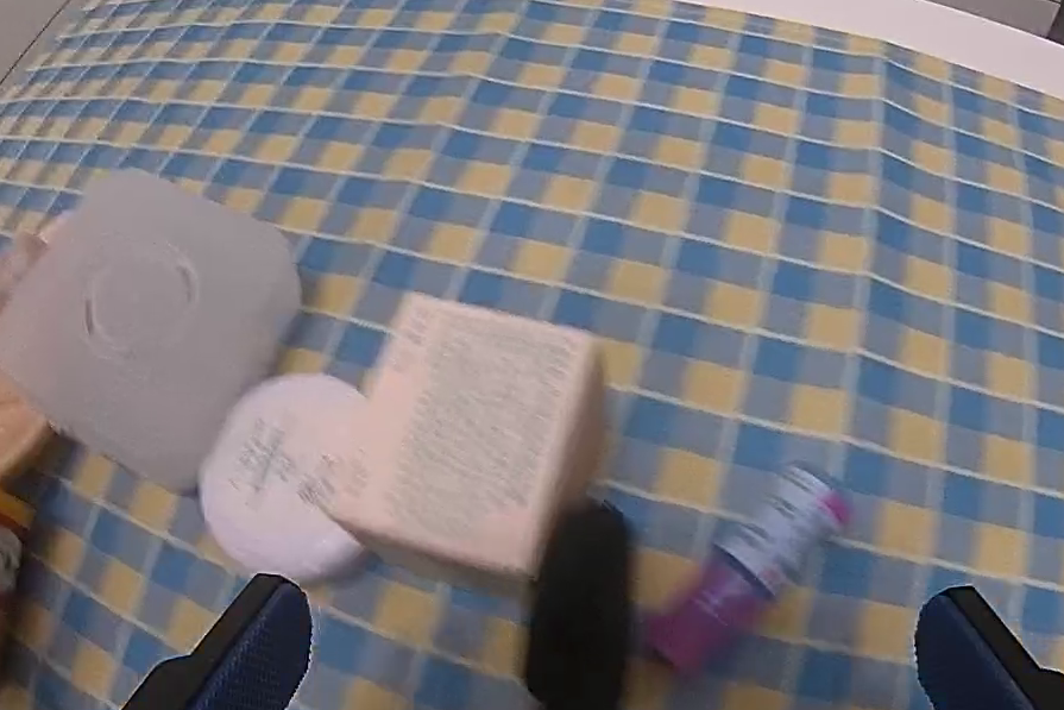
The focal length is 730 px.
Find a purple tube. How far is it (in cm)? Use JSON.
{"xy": [759, 558], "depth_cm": 16.0}
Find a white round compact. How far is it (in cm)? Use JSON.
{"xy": [283, 439], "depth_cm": 17.7}
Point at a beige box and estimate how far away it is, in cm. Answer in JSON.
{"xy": [482, 423], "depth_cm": 14.0}
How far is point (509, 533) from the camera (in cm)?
13.1
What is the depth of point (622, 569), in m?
0.138
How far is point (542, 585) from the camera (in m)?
0.130
